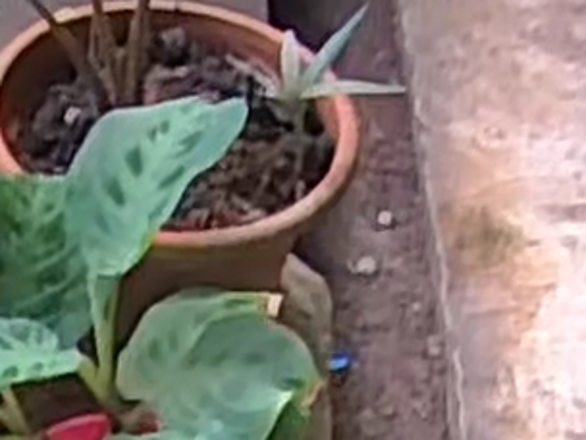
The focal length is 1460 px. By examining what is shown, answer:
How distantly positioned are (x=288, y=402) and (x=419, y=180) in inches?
57.02

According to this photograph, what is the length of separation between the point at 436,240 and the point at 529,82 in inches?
15.92

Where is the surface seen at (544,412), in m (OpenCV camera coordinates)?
(0.296, 0.226, 1.702)

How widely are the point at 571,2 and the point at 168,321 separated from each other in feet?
5.772

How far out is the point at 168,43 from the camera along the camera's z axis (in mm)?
810

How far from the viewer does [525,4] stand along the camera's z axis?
7.653ft

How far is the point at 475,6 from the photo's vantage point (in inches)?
91.46

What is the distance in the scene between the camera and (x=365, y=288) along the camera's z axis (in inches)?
74.24

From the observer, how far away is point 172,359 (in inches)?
26.61

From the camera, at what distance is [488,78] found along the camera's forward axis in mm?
2190

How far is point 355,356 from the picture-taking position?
1807mm

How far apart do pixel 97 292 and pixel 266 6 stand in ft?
5.768

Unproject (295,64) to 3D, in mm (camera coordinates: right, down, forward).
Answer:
(2, -86, 820)

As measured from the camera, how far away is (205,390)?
0.623 metres

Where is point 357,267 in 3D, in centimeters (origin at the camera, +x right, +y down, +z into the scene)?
(8.5, 6.2, 190.9)

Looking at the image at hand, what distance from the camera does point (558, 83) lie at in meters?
2.193

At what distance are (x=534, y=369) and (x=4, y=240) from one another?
1.194 meters

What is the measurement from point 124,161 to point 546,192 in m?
1.430
